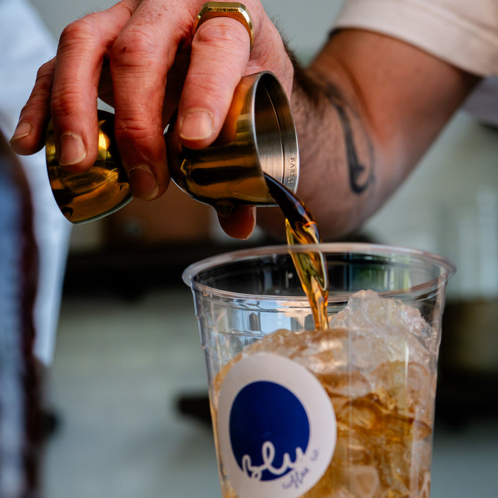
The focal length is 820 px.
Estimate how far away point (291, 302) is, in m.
0.267
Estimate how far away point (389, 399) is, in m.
0.256
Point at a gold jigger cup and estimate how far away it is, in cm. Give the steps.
Location: (195, 169)
Edges: (54, 192), (295, 135)
Span in pixels = √((295 - 54)² + (192 - 135)²) = 248 px
Physical span ≈ 8.9 cm
Depth = focal length · physical span / span in pixels = 820 · 8.9 / 248 = 29.4 cm
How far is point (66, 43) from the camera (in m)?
0.299
